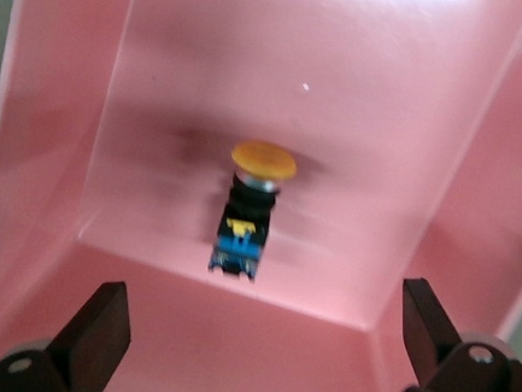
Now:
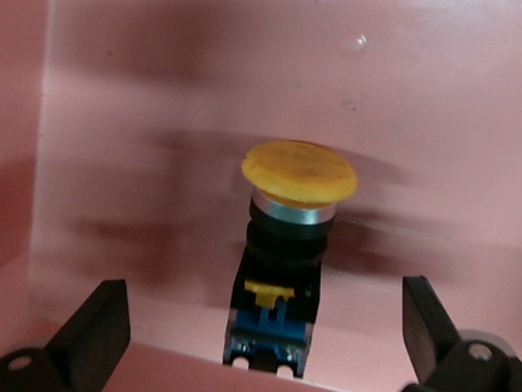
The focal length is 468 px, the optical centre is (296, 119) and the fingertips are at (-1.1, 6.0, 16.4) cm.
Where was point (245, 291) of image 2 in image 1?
[226, 224]
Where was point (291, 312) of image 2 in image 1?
[252, 239]
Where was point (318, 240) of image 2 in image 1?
[270, 200]
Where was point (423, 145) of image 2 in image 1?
[335, 150]
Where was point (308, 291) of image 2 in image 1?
[262, 228]
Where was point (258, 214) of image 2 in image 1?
[238, 182]
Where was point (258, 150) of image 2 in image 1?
[242, 145]
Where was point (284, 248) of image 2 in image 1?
[250, 202]
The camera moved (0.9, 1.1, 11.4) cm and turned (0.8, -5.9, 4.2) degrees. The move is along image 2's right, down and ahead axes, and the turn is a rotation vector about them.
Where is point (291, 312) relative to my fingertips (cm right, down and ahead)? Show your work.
Same point in image 1: (252, 239)
Lens distortion: small
Without the rotation = (252, 239) rotated by (-0.8, 5.9, -4.2) degrees = (309, 247)
Disparity in y = 247 − 312 = -65 px
Pixels from centre = 247 − 119 = 128 px
Depth = (focal length × move down − pixels from centre × move ahead) / disparity = (468 × 1.1 − 128 × 11.4) / (-65) = (514.8 − 1459.2) / (-65) = -944.4 / (-65) = 14.5 cm
Right of the camera = (x − centre x) × depth / focal length = (291 − 296) × 14.5 / 468 = -0.2 cm
Down from the camera = (y − centre y) × depth / focal length = (312 − 119) × 14.5 / 468 = 6.0 cm
Offset = (right, down, depth) − fingertips = (-0.2, 6.0, 14.5) − (-1.1, 6.0, 16.4) = (0.9, 0.0, -1.9) cm
If I closed now, would that point be between the fingertips? yes
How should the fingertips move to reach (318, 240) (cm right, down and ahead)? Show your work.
Same point in image 1: (270, 200)
Lens distortion: small
Without the rotation = (270, 200) rotated by (-0.8, 5.9, -4.2) degrees = (324, 207)
Disparity in y = 207 − 240 = -33 px
Pixels from centre = 207 − 119 = 88 px
Depth = (focal length × move down − pixels from centre × move ahead) / disparity = (468 × 1.1 − 88 × 11.4) / (-33) = (514.8 − 1003.2) / (-33) = -488.4 / (-33) = 14.8 cm
Right of the camera = (x − centre x) × depth / focal length = (318 − 296) × 14.8 / 468 = 0.7 cm
Down from the camera = (y − centre y) × depth / focal length = (240 − 119) × 14.8 / 468 = 3.8 cm
Offset = (right, down, depth) − fingertips = (0.7, 3.8, 14.8) − (-1.1, 6.0, 16.4) = (1.8, -2.2, -1.6) cm
If I closed now, would that point be between the fingertips? no
